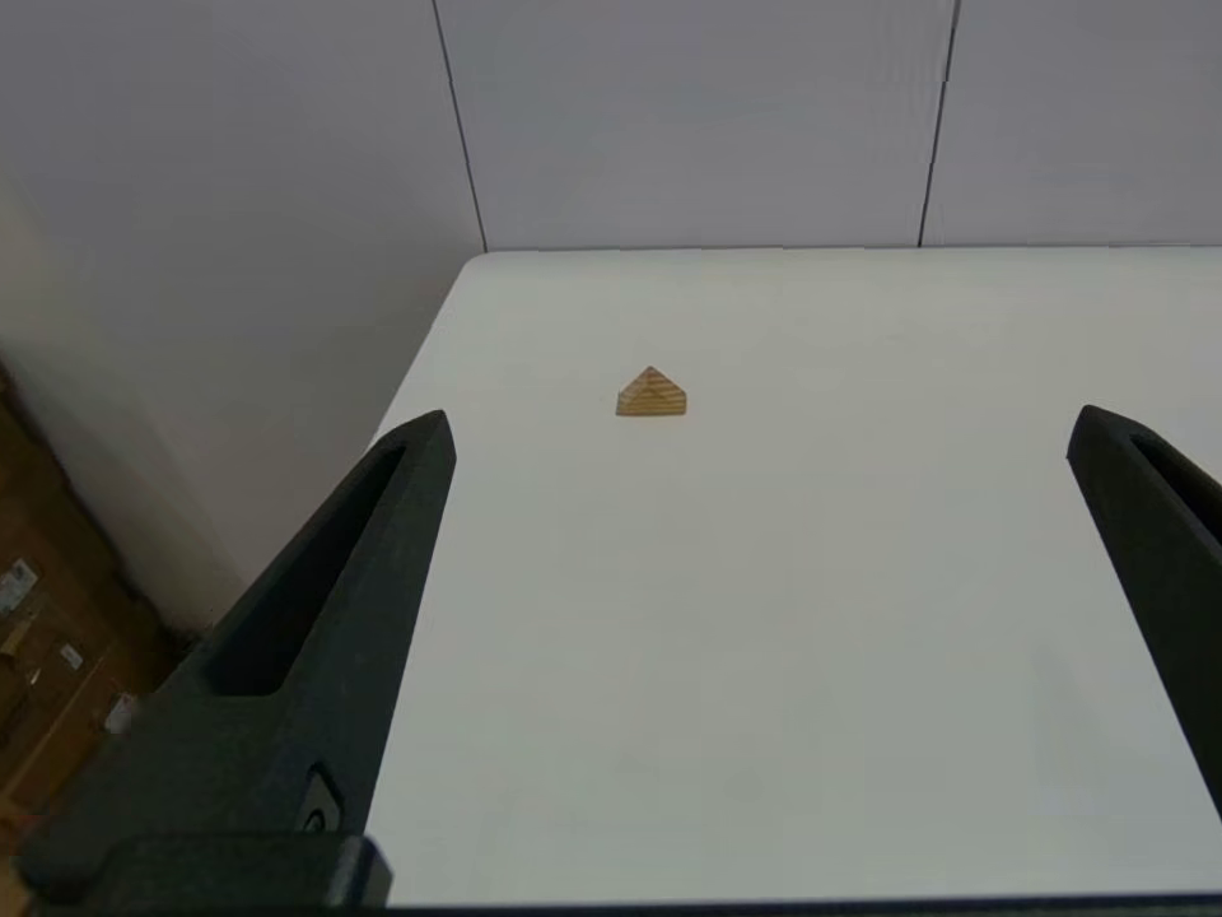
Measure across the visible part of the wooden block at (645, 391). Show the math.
Actual span ≈ 4.3 cm
Opposite edges: (621, 391), (684, 391)
Apparent span = 684 - 621 = 63 px
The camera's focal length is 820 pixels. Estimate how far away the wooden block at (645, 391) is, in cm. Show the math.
Depth = focal length · actual span / apparent span = 820 · 4.3 / 63 = 56.0 cm
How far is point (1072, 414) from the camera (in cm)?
56.0
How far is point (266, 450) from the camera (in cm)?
93.3
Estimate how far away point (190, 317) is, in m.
0.813
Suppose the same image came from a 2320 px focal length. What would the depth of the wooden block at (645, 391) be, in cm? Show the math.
Depth = focal length · actual span / apparent span = 2320 · 4.3 / 63 = 158.3 cm
